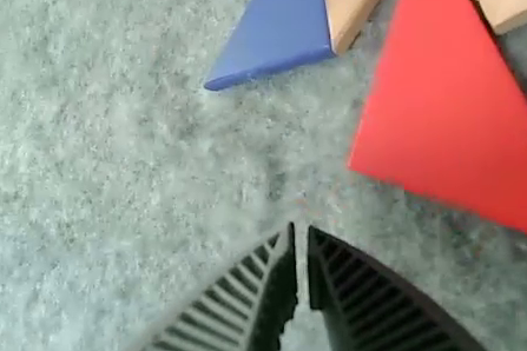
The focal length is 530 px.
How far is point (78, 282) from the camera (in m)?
0.165
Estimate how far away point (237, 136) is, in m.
0.148
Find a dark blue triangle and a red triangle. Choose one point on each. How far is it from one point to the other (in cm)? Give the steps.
Dark blue triangle: pixel (281, 34), depth ≈ 13.9 cm
Red triangle: pixel (450, 131), depth ≈ 12.0 cm
Offset in the image plane ≈ 4.8 cm
Depth offset = 13.9 − 12.0 = 1.9 cm
Total distance = √(offset in the image plane² + depth offset²) = √(4.8² + 1.9²) = 5.2 cm
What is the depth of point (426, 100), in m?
0.123
